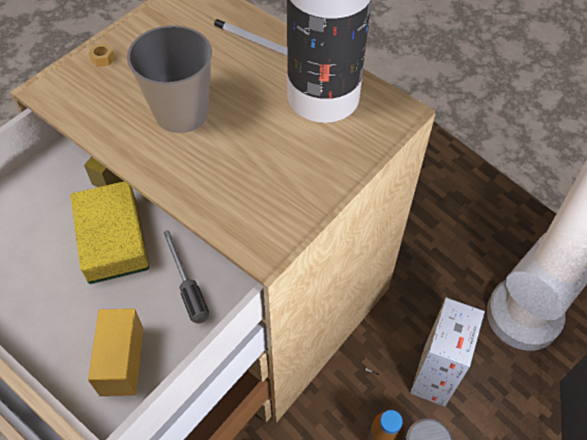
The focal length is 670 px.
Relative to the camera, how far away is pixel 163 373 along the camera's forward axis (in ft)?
2.334

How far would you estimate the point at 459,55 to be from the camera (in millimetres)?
2371

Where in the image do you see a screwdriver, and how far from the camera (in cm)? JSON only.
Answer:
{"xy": [188, 288], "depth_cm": 74.3}

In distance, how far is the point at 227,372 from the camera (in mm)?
756

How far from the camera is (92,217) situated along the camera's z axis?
0.774 m

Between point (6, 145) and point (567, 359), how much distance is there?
0.920 metres

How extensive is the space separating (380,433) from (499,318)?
308 millimetres

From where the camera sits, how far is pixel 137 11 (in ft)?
2.920

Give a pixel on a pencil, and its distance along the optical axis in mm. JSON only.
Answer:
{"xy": [251, 36], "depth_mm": 854}

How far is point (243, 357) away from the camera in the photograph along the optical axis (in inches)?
30.51

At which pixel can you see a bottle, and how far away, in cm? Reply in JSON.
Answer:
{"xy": [385, 434], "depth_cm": 94.7}

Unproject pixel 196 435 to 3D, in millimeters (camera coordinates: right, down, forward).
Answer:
(-136, 302, 945)

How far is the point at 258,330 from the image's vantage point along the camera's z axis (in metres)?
0.767

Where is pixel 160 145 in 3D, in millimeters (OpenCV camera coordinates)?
(-151, -85, 767)

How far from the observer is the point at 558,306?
974 mm
